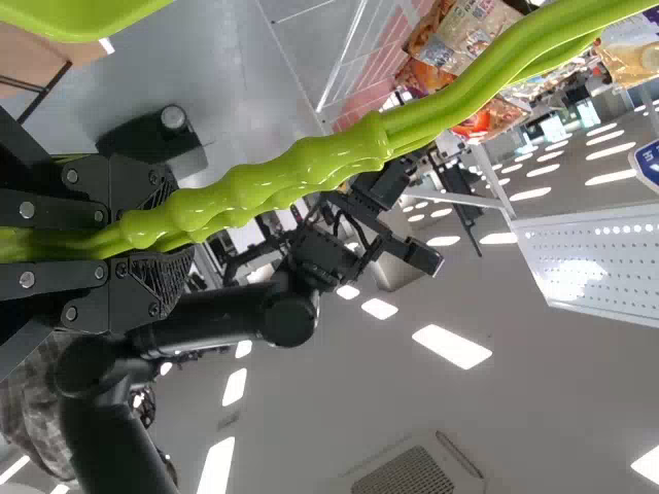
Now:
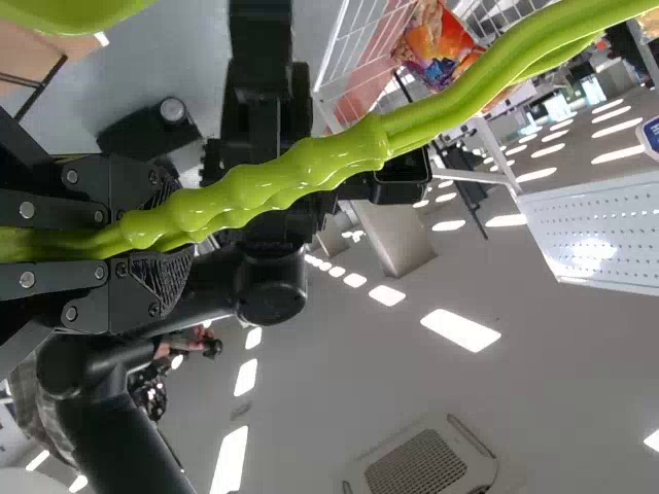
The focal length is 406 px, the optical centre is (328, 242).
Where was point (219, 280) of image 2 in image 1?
moved
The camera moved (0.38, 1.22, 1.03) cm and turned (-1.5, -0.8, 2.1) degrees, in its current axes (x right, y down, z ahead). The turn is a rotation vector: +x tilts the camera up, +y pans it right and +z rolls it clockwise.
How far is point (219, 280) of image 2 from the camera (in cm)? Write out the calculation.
In image 1: it moved, so can't triangulate
Depth by eye: about 40.3 cm
